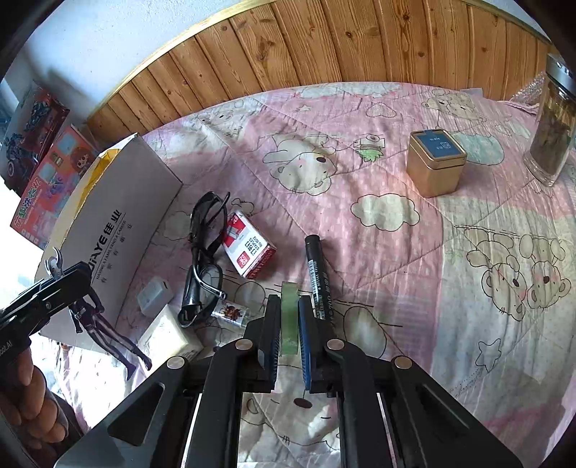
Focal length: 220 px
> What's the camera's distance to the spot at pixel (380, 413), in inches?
1.7 in.
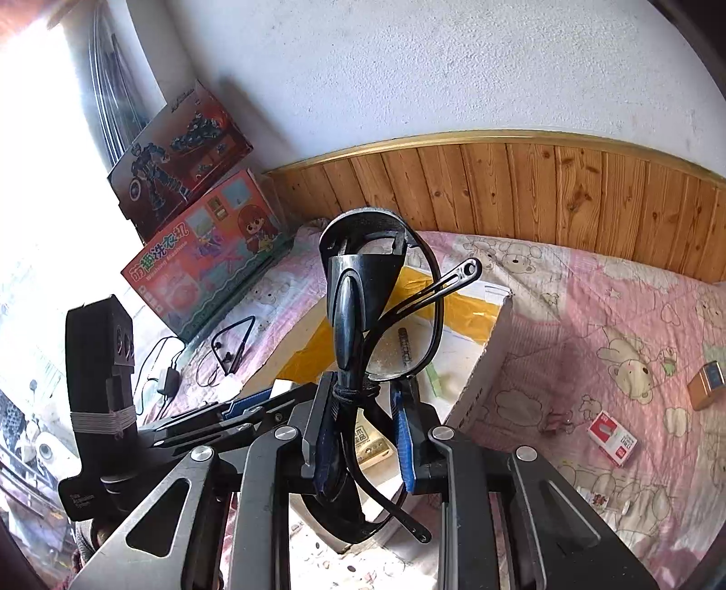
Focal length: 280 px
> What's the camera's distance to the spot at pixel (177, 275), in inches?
25.1 in.
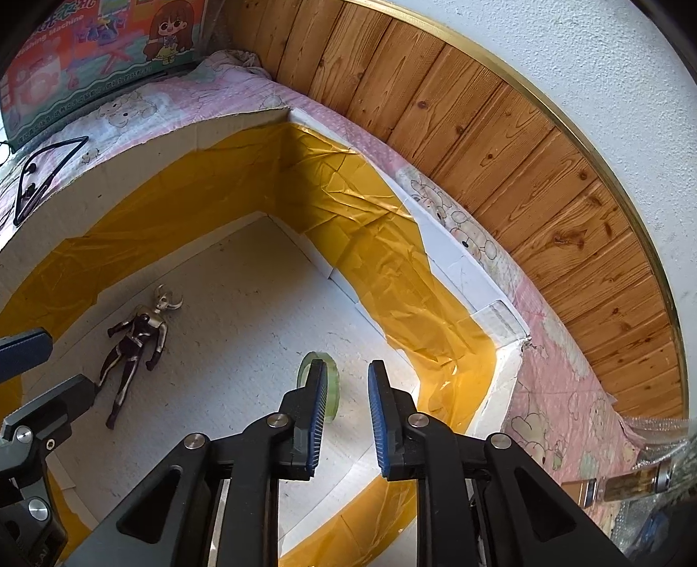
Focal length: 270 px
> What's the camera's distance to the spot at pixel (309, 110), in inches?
14.5 in.
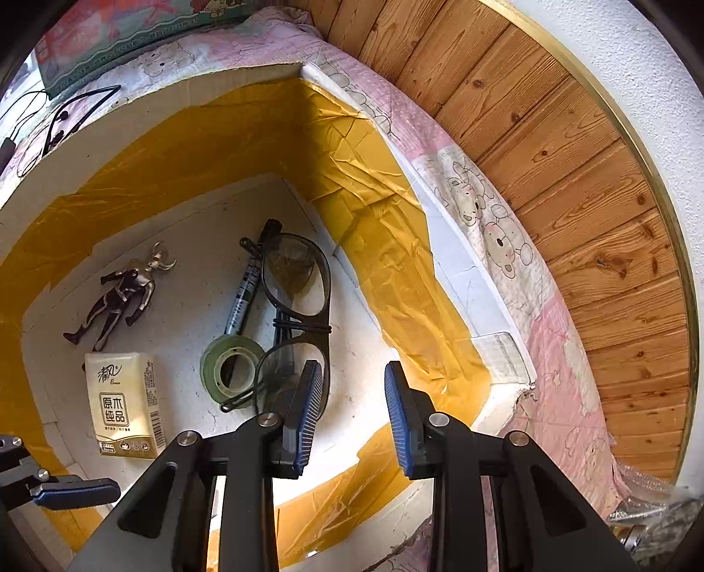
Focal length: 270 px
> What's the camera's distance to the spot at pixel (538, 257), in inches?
12.1 in.
